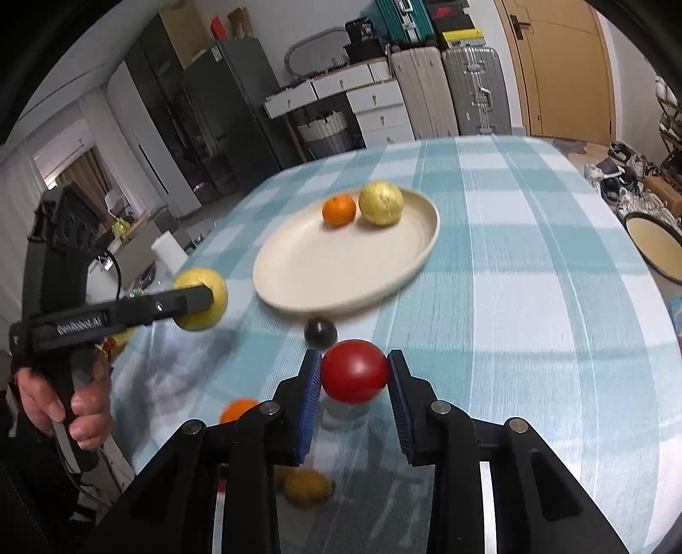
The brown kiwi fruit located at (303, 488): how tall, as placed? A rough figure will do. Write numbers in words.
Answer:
One inch
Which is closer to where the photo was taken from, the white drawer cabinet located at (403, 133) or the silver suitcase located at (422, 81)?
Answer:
The silver suitcase
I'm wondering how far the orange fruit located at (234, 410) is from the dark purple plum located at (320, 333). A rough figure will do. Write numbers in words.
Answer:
Three inches
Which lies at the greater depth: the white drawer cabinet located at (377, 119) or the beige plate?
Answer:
The white drawer cabinet
